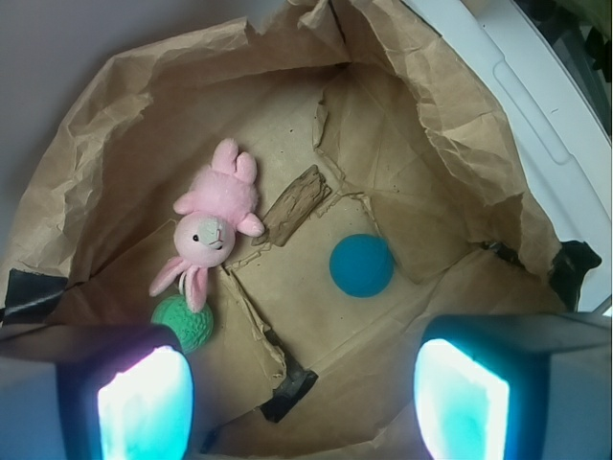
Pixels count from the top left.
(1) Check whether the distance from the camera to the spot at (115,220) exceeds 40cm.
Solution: nope
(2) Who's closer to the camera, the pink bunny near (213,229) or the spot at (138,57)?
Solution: spot at (138,57)
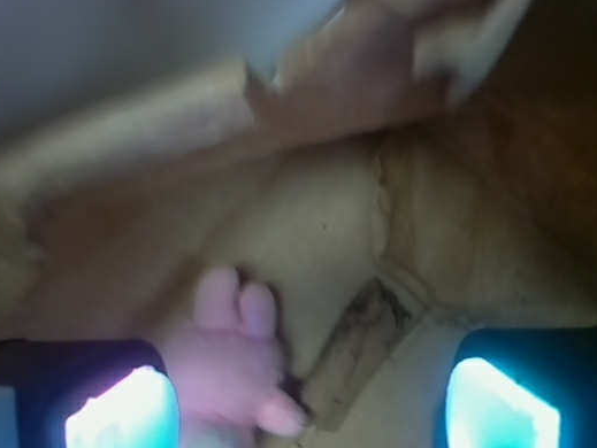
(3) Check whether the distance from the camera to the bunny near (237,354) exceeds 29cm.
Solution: nope
